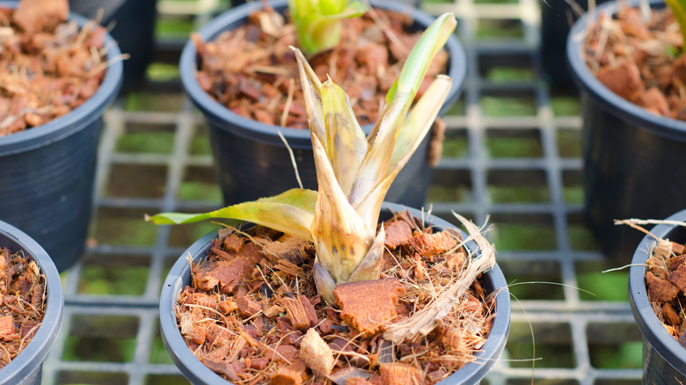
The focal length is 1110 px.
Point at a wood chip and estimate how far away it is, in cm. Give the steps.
Location: (368, 303)
Opposite edges: (341, 309), (404, 293)
Size in pixels = sqrt((404 - 341)^2 + (309 - 293)^2) = 65 px
Real size ≈ 2.9 cm
Depth = focal length * real size / size in pixels = 1110 * 2.9 / 65 = 49.5 cm
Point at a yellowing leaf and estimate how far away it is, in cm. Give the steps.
Location: (260, 214)
Opposite edges: (146, 219), (313, 210)
Size in pixels = sqrt((313 - 146)^2 + (219 - 210)^2) = 167 px
Real size ≈ 8.0 cm
Depth = focal length * real size / size in pixels = 1110 * 8.0 / 167 = 53.2 cm
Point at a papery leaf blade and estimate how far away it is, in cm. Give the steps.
Location: (397, 110)
Opposite edges: (355, 207), (445, 13)
Size in pixels = sqrt((445 - 355)^2 + (207 - 13)^2) = 214 px
Real size ≈ 10.1 cm
Depth = focal length * real size / size in pixels = 1110 * 10.1 / 214 = 52.4 cm
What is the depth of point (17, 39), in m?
0.699
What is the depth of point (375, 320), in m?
0.490
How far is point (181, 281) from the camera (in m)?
0.522
